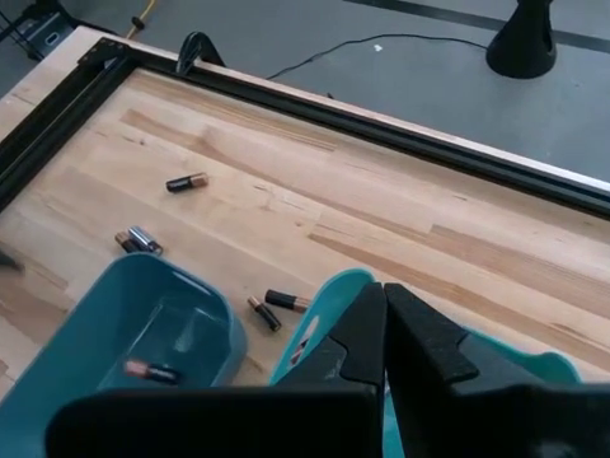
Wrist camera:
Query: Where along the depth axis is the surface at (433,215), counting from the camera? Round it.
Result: Roughly 17 in.
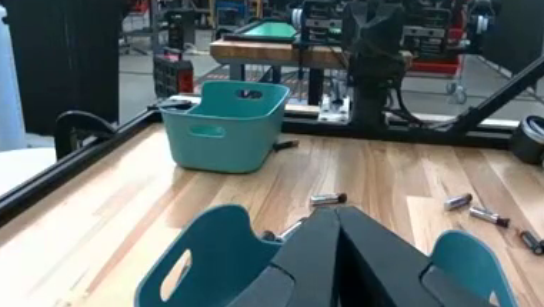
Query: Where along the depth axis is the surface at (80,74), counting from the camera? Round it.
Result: Roughly 121 in.
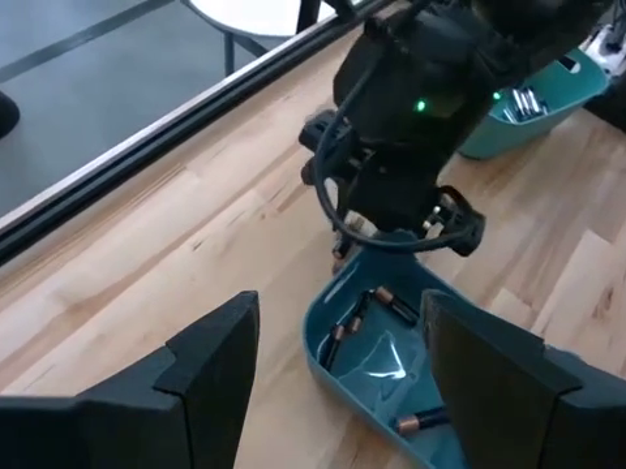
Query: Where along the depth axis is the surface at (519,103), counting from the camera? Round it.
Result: Roughly 21 in.
